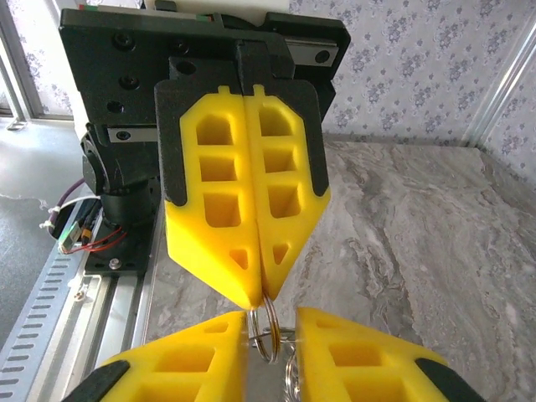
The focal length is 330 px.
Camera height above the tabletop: 33.5 cm
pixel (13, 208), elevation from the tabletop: 0.0 cm
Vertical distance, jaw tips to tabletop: 25.0 cm
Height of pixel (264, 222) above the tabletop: 27.1 cm
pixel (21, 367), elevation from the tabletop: 0.0 cm
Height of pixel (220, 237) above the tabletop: 26.9 cm
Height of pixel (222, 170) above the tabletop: 27.9 cm
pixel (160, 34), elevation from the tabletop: 30.8 cm
